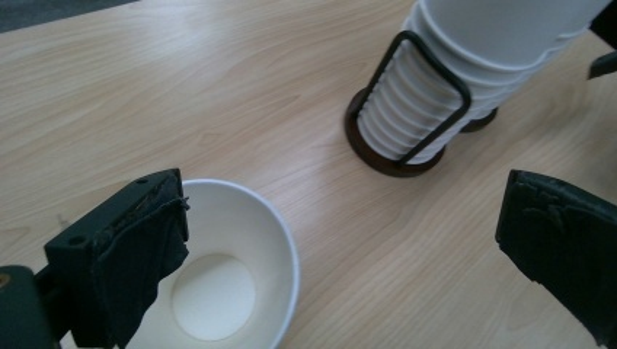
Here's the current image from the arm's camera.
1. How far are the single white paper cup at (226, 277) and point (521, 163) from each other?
Around 329 mm
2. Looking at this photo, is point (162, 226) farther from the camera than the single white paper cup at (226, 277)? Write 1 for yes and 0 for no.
0
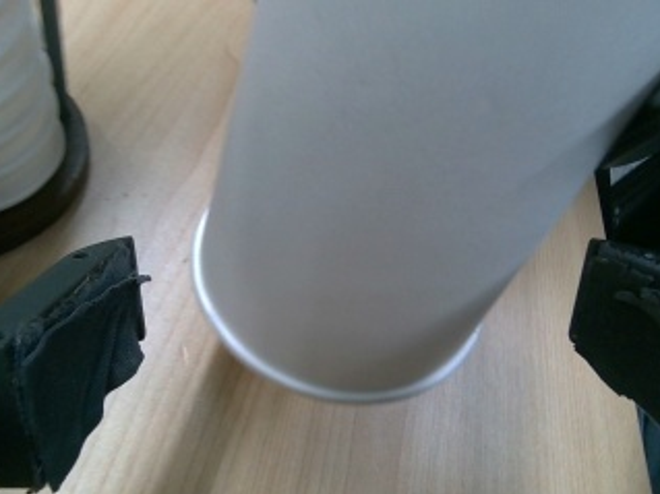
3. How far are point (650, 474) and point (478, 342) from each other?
Around 95 mm
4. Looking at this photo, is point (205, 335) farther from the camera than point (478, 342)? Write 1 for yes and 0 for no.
0
